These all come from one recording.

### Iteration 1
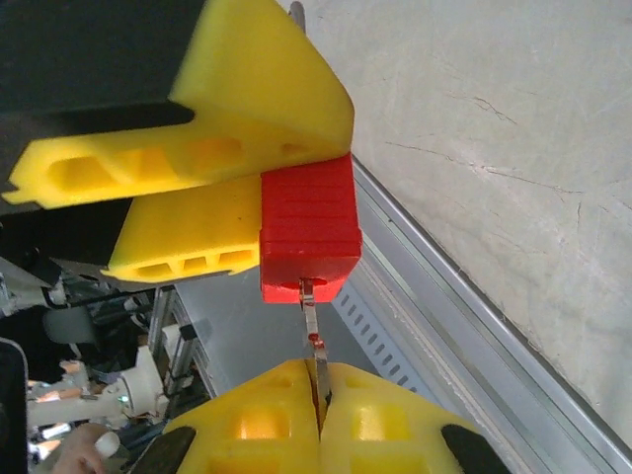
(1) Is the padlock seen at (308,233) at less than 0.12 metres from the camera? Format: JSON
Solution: {"answer": true}
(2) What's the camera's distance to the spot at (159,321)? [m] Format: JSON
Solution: {"answer_m": 0.849}
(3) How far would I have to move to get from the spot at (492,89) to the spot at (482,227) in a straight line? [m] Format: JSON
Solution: {"answer_m": 0.085}

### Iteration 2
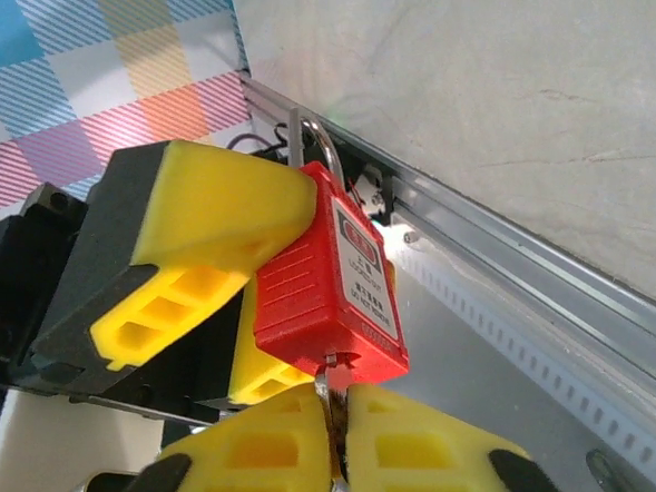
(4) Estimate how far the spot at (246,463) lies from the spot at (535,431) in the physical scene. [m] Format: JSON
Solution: {"answer_m": 0.389}
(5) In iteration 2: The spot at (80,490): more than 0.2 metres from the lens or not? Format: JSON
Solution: {"answer": false}
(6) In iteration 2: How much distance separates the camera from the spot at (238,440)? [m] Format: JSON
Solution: {"answer_m": 0.070}
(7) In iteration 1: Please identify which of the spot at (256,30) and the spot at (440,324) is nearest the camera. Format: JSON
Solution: {"answer": "spot at (256,30)"}
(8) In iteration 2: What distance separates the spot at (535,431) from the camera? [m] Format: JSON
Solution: {"answer_m": 0.383}
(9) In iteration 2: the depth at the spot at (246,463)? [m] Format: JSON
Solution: {"answer_m": 0.071}
